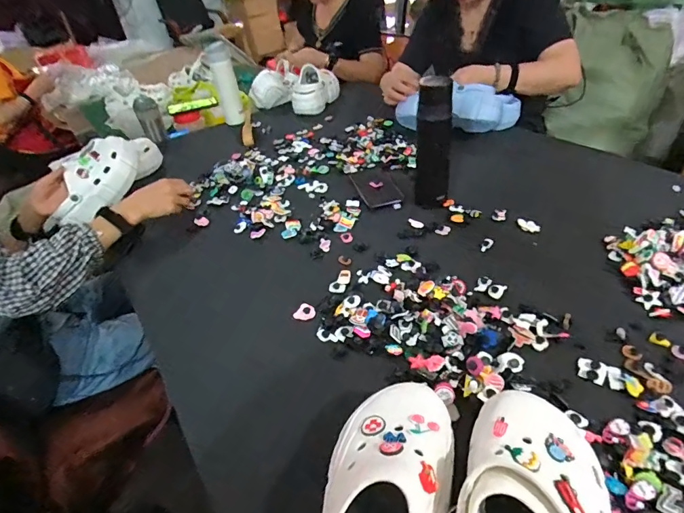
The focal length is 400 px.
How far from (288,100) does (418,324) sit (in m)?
1.09

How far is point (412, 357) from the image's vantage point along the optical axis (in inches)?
20.94

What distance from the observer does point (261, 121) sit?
126.7 cm

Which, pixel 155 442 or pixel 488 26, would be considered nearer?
pixel 155 442

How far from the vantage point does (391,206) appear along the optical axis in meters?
0.82

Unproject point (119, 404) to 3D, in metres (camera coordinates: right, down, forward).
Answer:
(-0.516, 0.343, 0.937)

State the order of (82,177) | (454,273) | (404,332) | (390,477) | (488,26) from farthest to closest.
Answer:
(488,26) → (82,177) → (454,273) → (404,332) → (390,477)

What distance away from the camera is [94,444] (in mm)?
896

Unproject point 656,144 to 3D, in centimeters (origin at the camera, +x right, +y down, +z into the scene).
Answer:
(154.9, -55.3, 198.9)

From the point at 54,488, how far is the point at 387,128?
3.794ft

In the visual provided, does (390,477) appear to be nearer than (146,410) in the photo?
Yes

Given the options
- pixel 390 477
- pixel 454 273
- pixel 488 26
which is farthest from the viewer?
pixel 488 26

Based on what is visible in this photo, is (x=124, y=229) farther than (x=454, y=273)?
Yes

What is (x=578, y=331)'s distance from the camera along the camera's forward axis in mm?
542

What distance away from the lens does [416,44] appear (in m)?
1.22

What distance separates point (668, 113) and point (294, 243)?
2213mm

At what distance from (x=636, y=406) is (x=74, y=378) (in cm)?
103.6

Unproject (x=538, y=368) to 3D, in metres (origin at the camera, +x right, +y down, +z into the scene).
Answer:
(0.247, 0.140, 0.507)

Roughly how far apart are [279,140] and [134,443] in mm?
837

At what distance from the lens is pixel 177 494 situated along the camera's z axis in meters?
0.93

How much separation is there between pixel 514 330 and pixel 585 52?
6.627 feet

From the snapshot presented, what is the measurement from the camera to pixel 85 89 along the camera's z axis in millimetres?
2003

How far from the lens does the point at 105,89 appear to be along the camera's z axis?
6.955 feet
